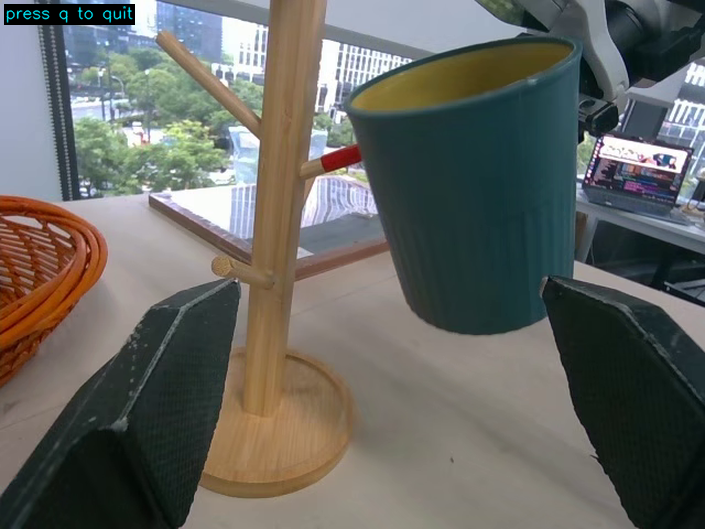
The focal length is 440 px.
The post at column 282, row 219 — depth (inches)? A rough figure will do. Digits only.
8
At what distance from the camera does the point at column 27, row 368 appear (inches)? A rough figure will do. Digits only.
11
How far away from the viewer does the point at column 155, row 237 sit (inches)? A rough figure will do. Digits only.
20
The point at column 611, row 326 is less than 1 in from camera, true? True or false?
false
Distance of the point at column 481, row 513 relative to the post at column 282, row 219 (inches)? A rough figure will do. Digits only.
8
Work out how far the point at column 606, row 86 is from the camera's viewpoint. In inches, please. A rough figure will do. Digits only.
9
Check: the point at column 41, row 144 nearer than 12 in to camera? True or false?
false
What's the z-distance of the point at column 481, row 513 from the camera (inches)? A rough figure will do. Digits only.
9
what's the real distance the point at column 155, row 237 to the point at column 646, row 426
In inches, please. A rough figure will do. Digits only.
21
